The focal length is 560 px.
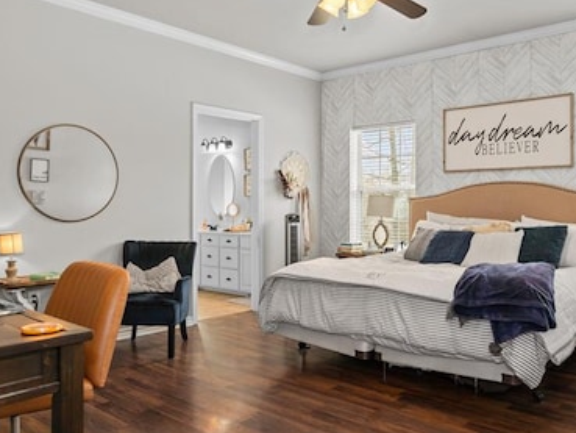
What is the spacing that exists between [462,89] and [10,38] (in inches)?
159

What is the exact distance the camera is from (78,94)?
473 cm

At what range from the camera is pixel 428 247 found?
4.64 m

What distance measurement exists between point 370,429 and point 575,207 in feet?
10.0

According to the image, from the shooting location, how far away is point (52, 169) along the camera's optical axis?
15.0ft

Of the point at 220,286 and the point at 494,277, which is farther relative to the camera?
the point at 220,286

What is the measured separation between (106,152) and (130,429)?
2633 millimetres

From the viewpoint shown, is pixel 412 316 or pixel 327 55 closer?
pixel 412 316

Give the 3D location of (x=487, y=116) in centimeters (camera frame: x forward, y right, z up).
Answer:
(536, 198, 99)

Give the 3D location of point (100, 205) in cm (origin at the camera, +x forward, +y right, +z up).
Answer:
(486, -157, 9)

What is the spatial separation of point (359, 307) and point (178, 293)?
5.28 ft

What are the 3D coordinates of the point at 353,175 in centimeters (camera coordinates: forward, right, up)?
(659, 79, 48)

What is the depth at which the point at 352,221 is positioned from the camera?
656 centimetres

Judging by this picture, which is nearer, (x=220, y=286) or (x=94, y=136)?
(x=94, y=136)

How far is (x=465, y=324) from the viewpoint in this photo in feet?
10.1

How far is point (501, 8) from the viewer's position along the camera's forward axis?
4507mm

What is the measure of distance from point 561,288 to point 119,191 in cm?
363

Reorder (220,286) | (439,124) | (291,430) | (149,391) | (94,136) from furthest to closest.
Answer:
(220,286) → (439,124) → (94,136) → (149,391) → (291,430)

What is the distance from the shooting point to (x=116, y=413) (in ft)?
10.5

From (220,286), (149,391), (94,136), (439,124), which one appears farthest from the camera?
(220,286)

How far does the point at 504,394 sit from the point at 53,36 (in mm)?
4222

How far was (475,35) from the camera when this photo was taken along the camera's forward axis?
5215 mm

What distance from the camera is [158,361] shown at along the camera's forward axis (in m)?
4.26
